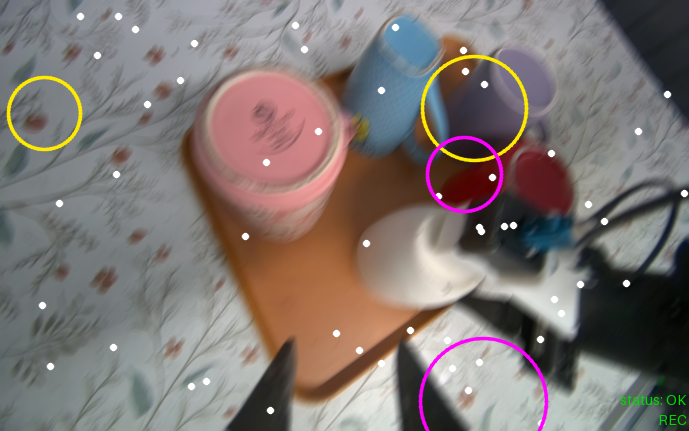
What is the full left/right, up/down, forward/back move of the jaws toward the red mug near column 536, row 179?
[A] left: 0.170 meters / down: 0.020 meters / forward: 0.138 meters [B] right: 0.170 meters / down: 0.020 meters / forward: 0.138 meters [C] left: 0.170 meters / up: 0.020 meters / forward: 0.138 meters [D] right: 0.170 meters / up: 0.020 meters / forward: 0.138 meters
D
